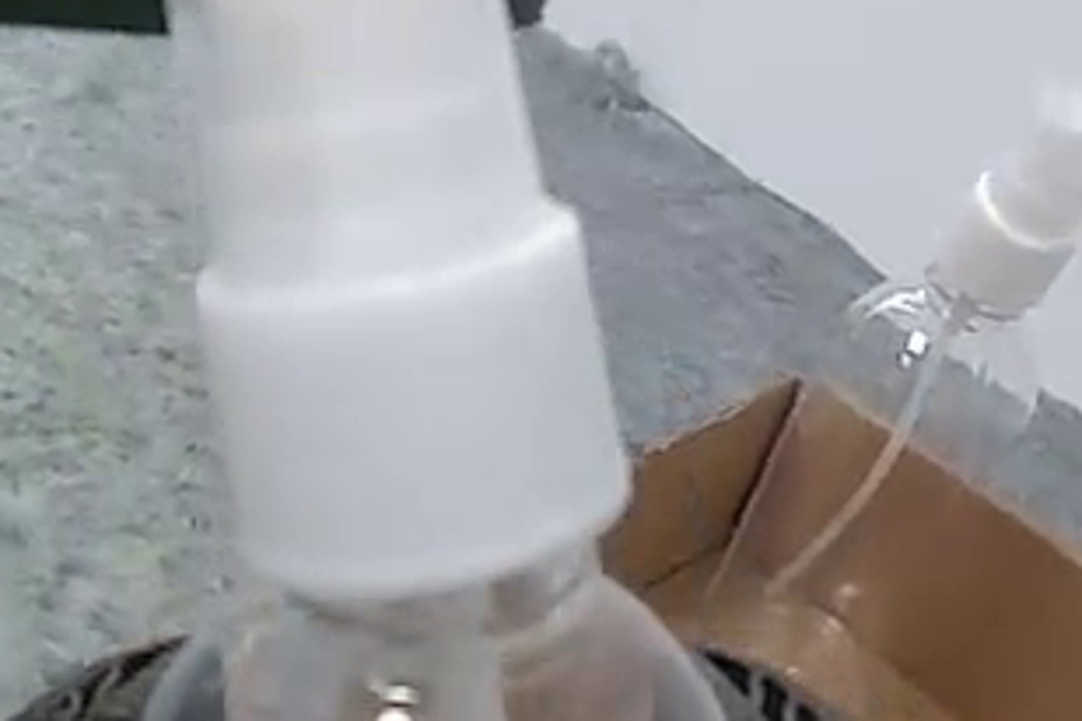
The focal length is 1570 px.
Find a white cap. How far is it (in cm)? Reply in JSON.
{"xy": [1010, 243], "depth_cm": 28.7}
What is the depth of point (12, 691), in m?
0.290
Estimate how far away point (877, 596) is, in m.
0.368
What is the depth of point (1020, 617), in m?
0.357
